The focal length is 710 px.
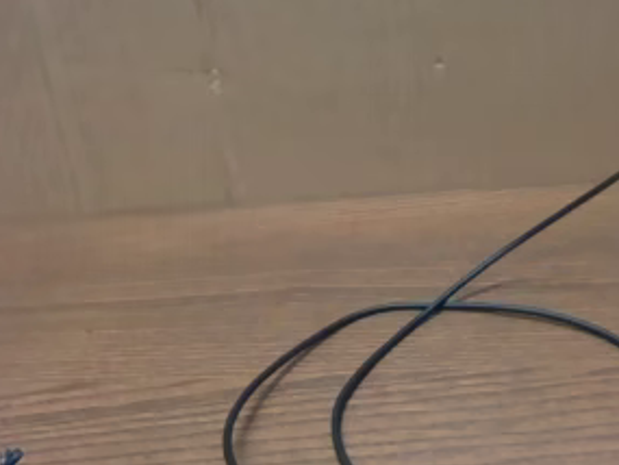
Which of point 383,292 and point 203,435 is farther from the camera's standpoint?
point 383,292

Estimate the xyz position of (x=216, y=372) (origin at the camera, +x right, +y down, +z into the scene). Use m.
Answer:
(-0.056, 0.086, 0.437)

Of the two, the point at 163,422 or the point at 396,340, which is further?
the point at 396,340

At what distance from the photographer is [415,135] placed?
0.61 m

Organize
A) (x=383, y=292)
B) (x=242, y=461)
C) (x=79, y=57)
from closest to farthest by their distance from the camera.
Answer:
(x=242, y=461) < (x=383, y=292) < (x=79, y=57)

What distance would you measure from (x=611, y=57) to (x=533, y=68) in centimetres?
6.2

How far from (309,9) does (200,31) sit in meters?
0.10

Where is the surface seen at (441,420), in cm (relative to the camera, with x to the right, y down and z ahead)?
(7.1, 10.0, 37.1)

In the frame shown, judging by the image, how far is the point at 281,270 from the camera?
54.0cm

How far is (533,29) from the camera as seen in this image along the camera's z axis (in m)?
0.56

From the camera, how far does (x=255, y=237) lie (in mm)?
597

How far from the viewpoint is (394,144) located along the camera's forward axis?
0.62m

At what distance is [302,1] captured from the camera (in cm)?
57.5

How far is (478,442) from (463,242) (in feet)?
0.70

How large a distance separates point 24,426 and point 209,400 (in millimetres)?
107

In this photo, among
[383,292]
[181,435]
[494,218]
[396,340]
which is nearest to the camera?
[181,435]

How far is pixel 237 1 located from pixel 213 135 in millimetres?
120

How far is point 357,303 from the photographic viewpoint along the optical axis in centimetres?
48.3

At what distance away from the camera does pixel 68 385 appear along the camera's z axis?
446 mm

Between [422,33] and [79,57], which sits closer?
[422,33]

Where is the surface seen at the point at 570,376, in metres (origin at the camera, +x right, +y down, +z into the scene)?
(0.146, 0.081, 0.385)

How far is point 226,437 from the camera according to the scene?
37.5cm

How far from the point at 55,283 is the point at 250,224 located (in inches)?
6.48
